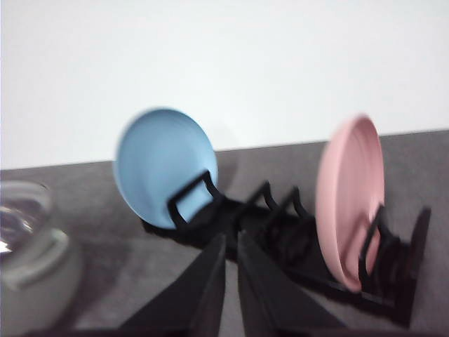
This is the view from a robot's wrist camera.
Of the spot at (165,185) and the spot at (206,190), the spot at (206,190) is lower.
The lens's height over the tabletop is 33.3 cm.
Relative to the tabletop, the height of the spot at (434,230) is 0.0 cm.
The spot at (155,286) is 0.0 cm above the tabletop.
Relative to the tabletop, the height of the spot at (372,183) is 7.4 cm.
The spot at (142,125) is 17.3 cm above the tabletop.
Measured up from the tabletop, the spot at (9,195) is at 13.0 cm.
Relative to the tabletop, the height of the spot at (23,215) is 10.4 cm.
